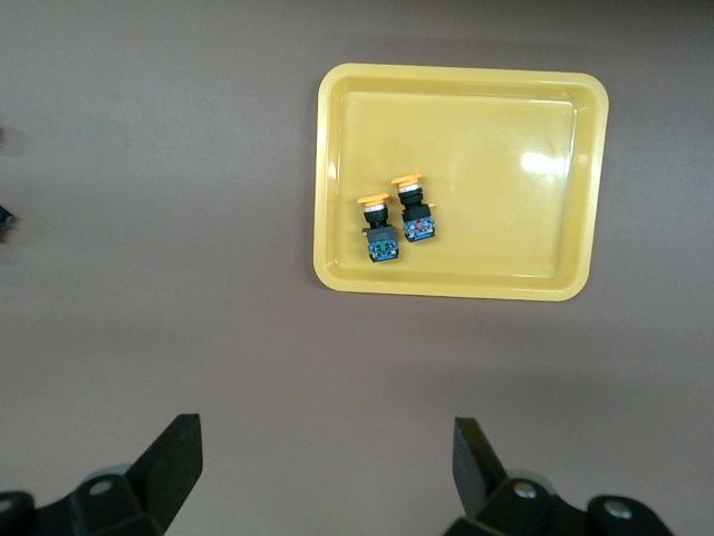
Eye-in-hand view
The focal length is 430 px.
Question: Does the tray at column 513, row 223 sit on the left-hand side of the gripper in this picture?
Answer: no

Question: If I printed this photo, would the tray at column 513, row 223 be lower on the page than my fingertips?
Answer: no

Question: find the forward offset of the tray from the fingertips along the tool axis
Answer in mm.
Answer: about 384 millimetres

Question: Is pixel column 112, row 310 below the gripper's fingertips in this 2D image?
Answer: no

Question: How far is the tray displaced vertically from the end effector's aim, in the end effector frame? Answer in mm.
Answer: up 73 millimetres

